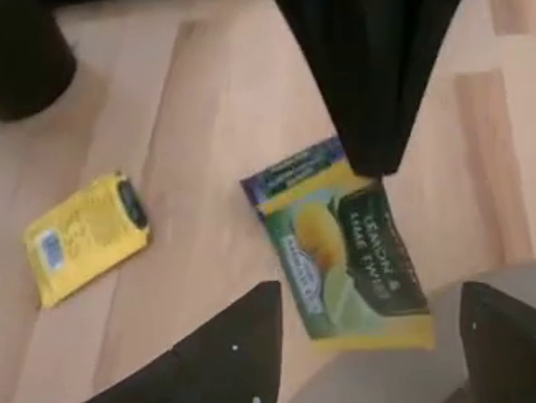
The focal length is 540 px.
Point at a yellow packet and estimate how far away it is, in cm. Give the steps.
Pixel: (91, 232)
Endpoints: (33, 268), (138, 202)
Size in the image = √((138 − 33)² + (268 − 202)²) = 124 px
Real size ≈ 7.3 cm
Distance = focal length × real size ÷ size in the image = 540 × 7.3 ÷ 124 = 31.8 cm
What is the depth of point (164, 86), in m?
0.383
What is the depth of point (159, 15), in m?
0.425
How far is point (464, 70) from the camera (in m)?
0.337
